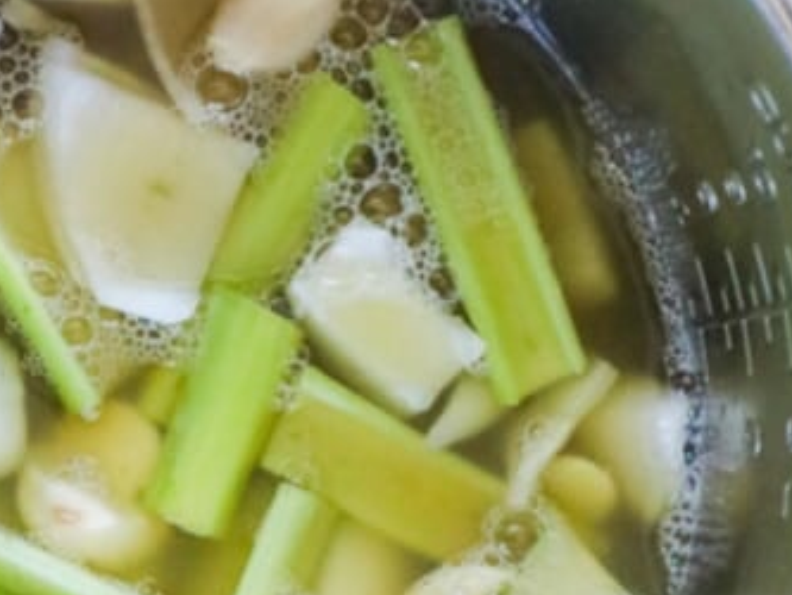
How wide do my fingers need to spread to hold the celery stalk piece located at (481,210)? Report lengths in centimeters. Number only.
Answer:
1.6
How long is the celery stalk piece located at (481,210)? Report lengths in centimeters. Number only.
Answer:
6.6
